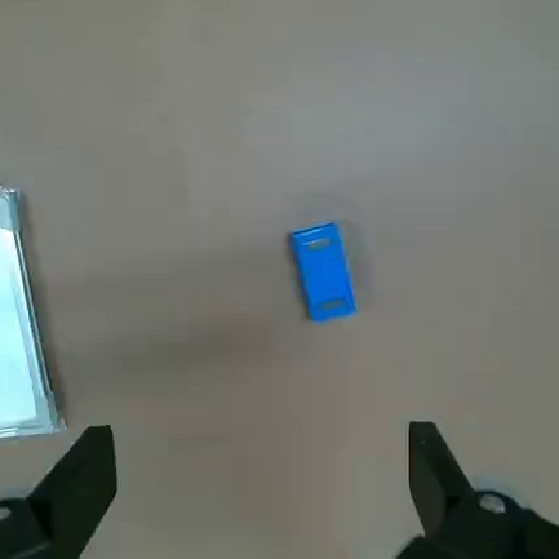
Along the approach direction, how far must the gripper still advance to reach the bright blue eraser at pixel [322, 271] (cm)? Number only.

41.9

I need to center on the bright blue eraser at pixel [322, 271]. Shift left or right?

right

